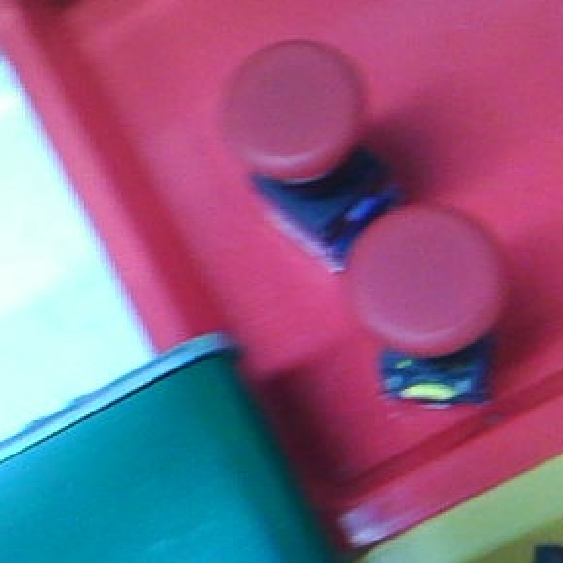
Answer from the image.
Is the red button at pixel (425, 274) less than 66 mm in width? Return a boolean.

true

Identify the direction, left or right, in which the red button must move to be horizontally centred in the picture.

left

